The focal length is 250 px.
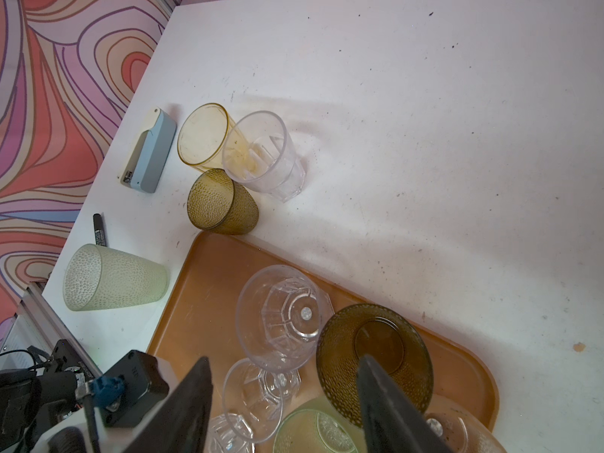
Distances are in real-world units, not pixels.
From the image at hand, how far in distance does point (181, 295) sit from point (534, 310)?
0.407m

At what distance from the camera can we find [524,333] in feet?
0.779

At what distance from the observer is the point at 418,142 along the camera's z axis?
0.308m

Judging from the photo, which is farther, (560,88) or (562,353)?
(560,88)

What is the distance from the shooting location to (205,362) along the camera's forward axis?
0.292 ft

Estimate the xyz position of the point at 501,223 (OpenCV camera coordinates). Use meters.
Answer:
(0.190, -0.003, 0.263)

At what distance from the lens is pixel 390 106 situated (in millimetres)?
331

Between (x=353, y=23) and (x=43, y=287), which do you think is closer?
(x=353, y=23)

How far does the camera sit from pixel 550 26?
0.956 feet

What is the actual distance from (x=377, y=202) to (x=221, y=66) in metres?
0.391

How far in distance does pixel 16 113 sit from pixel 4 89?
39 millimetres

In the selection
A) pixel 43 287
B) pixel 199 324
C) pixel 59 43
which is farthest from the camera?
pixel 43 287

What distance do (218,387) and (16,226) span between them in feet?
1.869

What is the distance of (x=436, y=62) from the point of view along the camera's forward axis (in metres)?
0.325

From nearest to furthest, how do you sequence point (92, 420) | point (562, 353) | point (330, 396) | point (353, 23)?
1. point (92, 420)
2. point (330, 396)
3. point (562, 353)
4. point (353, 23)

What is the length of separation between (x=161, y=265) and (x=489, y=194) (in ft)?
1.447

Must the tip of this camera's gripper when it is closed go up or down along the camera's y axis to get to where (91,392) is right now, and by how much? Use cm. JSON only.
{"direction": "down", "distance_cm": 3.9}

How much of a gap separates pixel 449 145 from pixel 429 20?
0.171 meters

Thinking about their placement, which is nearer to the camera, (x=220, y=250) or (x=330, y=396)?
(x=330, y=396)

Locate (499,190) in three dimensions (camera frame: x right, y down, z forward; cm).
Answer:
(19.4, -3.4, 27.0)

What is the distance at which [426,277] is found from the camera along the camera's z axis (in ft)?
0.893

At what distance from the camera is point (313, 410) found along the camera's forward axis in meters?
0.200

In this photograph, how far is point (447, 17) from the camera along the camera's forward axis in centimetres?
33.5

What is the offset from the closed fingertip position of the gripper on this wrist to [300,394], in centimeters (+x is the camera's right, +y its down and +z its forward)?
(0.6, 12.4, 18.7)

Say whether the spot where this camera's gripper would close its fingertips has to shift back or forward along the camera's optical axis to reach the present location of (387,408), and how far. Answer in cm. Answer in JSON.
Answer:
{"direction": "back", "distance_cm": 2.3}

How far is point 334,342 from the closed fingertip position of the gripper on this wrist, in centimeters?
11.2

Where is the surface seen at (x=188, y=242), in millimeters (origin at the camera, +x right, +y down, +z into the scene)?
(-185, 25, 396)
